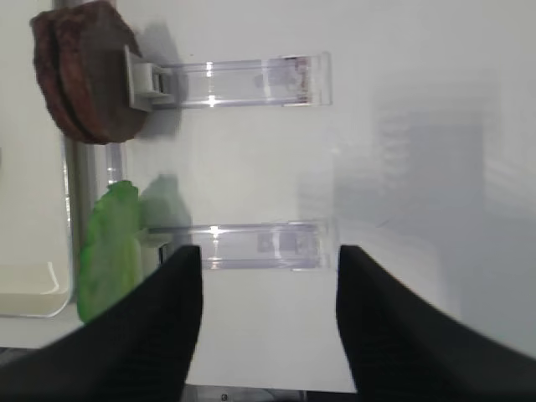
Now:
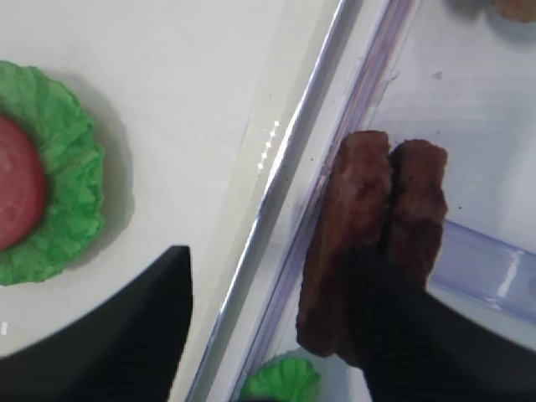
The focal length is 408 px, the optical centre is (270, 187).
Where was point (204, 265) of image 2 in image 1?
[59, 165]
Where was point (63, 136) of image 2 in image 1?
out of view
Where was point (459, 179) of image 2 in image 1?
[183, 36]
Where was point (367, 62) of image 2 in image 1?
out of view
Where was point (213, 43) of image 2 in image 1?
[8, 21]
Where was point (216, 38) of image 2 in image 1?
[9, 17]
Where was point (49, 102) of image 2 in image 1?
out of view
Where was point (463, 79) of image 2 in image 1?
out of view
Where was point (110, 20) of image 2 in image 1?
out of view
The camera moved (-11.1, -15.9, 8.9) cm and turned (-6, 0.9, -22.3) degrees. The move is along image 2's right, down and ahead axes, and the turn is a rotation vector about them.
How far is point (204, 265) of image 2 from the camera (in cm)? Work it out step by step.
In image 1: (59, 165)
Lens distortion: small
With the camera's turn undone = (59, 165) rotated by (6, -0.9, 22.3) degrees = (80, 40)
Parallax in y = 40 − 265 = -225 px
Pixels from centre = 40 − 187 = -147 px
Depth = (focal length × move down − pixels from centre × move ahead) / parallax = (408 × (-15.9) − (-147) × 8.9) / (-225) = (-6487.2 − (-1308.3)) / (-225) = -5178.9 / (-225) = 23.0 cm
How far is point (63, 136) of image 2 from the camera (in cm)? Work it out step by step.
In image 1: out of view, so can't triangulate
Depth ≈ 21.0 cm
